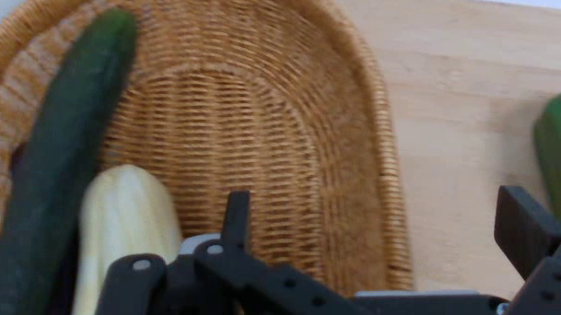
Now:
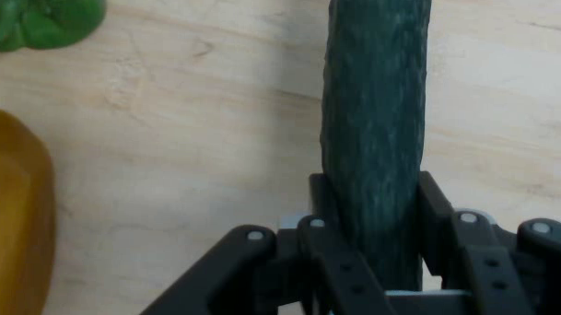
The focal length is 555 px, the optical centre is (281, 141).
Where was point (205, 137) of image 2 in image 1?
out of view
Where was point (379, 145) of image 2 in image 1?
out of view
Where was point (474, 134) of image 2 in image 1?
out of view
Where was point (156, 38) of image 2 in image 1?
out of view
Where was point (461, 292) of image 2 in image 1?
on the gripper
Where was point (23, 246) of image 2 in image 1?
out of view
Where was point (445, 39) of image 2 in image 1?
out of view
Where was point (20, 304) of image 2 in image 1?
out of view
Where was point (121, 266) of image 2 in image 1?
out of view
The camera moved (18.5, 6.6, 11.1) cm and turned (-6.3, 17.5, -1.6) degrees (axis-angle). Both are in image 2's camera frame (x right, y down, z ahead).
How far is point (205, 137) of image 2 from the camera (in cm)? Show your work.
Match in image 1: out of view, so can't triangulate
Depth ≈ 24.2 cm
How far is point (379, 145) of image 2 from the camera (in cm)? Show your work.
Match in image 1: out of view, so can't triangulate
Depth ≈ 17.1 cm
